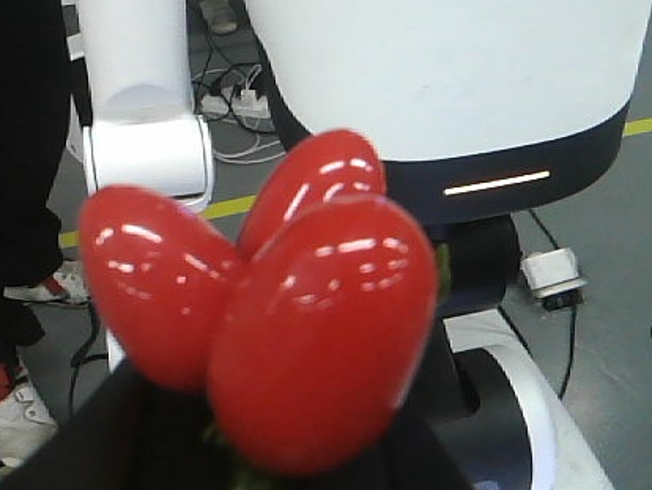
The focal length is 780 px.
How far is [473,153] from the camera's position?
1.753 ft

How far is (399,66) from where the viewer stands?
1.602 feet

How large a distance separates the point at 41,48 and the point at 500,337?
2.482 ft

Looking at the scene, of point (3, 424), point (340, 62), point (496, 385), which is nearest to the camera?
point (340, 62)

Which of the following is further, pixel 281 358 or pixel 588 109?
pixel 588 109

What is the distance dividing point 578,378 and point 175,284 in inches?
59.88

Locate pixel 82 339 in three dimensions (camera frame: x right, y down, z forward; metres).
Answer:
(-0.512, 0.200, 1.619)

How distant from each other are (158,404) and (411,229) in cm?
3.9

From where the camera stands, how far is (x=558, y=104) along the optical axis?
52.9 centimetres

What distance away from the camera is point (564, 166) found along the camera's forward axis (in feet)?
1.848

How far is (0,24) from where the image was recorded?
94.0 centimetres

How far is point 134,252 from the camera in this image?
89mm

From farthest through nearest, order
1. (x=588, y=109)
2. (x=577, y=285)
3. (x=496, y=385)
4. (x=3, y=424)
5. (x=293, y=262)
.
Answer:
(x=577, y=285)
(x=3, y=424)
(x=496, y=385)
(x=588, y=109)
(x=293, y=262)

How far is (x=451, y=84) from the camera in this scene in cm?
49.8

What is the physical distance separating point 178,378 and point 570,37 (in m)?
0.465

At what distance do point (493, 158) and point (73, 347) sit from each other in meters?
1.271

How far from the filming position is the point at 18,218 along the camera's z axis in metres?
1.227

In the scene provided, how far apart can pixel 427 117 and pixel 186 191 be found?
0.198 m

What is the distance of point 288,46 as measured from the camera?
0.514 metres

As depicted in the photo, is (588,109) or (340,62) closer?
(340,62)

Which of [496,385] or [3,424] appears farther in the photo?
[3,424]

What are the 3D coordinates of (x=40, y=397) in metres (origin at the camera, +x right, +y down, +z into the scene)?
(-0.548, 0.293, 1.480)

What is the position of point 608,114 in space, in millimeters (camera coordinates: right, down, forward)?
(196, -92, 555)
